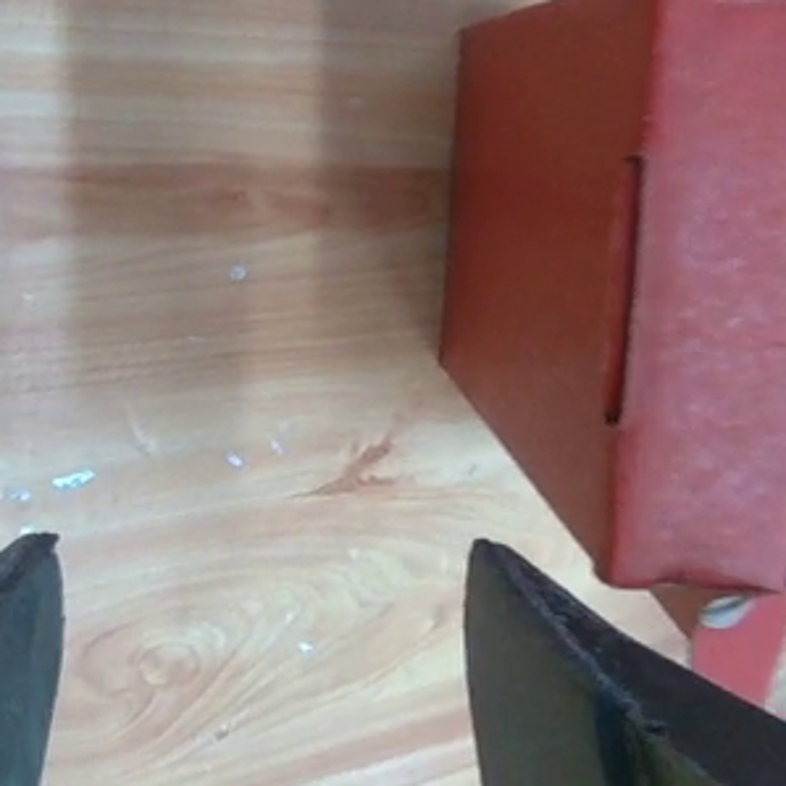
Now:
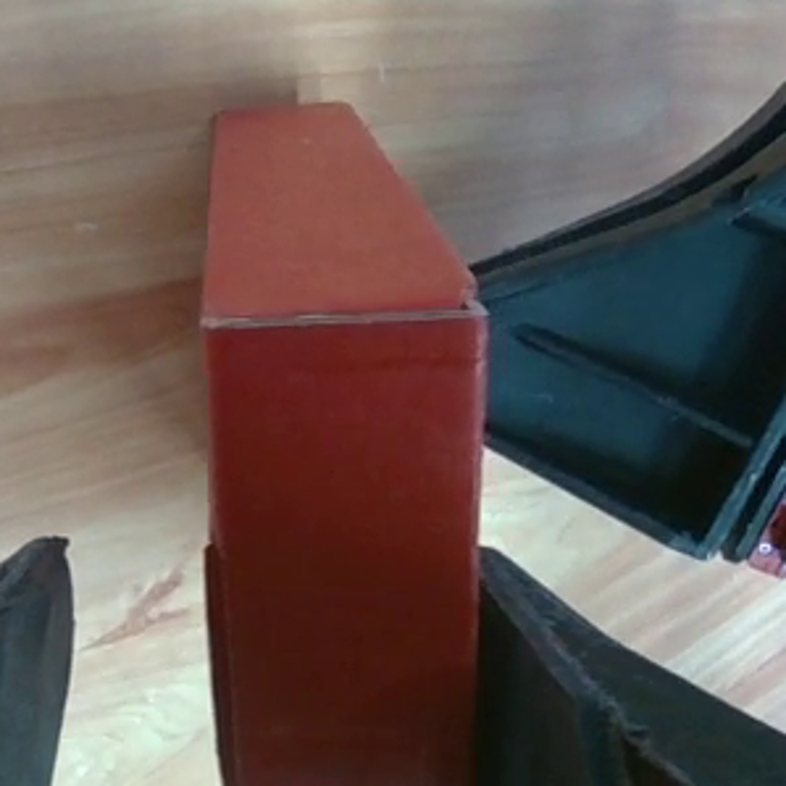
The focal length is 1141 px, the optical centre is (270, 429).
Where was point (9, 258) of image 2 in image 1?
[296, 117]
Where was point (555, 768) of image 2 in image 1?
on the gripper
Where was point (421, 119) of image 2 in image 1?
hidden
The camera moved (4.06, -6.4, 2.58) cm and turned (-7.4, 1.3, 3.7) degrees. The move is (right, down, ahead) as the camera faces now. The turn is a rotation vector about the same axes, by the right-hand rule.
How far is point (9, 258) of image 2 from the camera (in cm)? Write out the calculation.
Match in image 1: (296, 117)
Lens distortion: small
Without the rotation = (296, 117) rotated by (7.4, -1.3, -3.7) degrees = (245, -48)
Parallax in y = -48 - 258 = -306 px
Pixels from centre = -48 - 429 = -477 px
Depth = (focal length * move down - pixels from centre * move ahead) / parallax = (1141 * (-6.4) - (-477) * 2.58) / (-306) = (-7302.4 - (-1230.66)) / (-306) = -6071.74 / (-306) = 19.8 cm
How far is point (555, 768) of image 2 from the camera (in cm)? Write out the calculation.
Match in image 1: it moves with the camera, so can't triangulate
Estimated depth ≈ 9.8 cm
